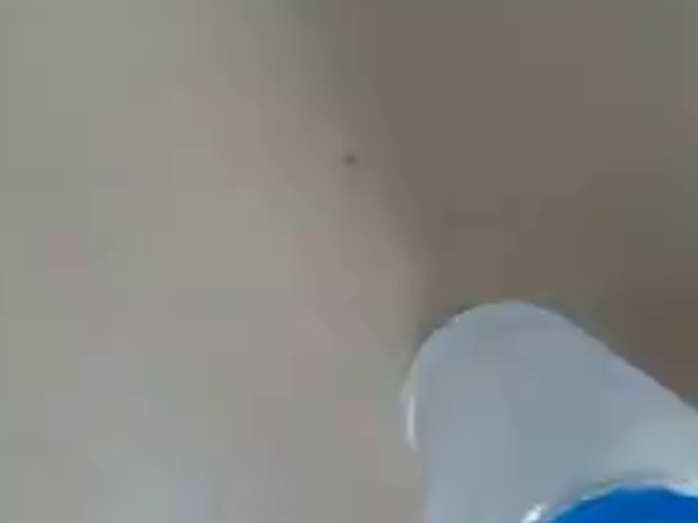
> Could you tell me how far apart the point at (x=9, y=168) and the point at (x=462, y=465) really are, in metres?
0.265 m
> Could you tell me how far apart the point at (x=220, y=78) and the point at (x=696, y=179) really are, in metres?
0.203 m
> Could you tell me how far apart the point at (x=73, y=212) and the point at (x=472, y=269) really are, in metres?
0.166 m
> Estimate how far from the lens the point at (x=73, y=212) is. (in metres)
0.432 m
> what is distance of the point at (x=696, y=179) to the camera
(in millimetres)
423 mm
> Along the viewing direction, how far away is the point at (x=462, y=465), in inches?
9.6 in
